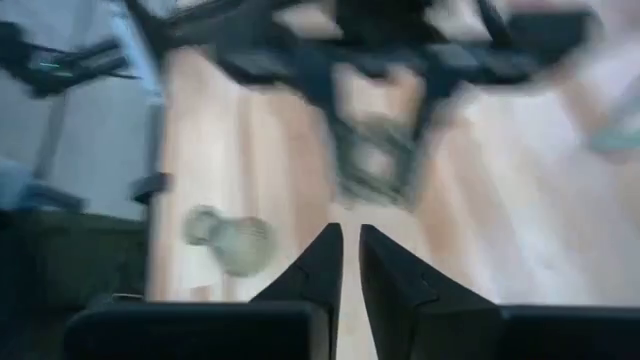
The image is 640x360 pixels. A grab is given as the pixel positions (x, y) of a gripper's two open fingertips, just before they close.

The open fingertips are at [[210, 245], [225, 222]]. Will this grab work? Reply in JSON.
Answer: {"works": false, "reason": "too_narrow"}

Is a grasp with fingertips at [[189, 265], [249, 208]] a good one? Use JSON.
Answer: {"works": true}

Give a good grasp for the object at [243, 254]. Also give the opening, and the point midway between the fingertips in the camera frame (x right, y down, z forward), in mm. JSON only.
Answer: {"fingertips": [[195, 266], [240, 203]], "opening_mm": 72, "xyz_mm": [-101, 51, 316]}

